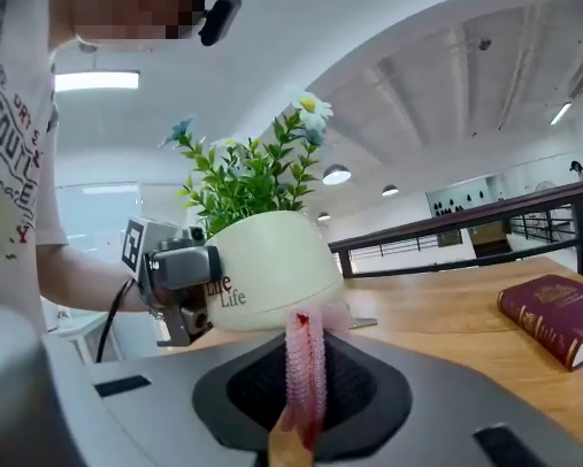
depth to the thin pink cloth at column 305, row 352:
0.08 m
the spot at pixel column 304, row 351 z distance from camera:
0.08 m
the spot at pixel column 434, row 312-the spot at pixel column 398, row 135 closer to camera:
The spot at pixel column 434, row 312
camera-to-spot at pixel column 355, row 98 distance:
2.83 m
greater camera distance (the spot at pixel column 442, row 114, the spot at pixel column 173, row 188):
The spot at pixel column 442, row 114
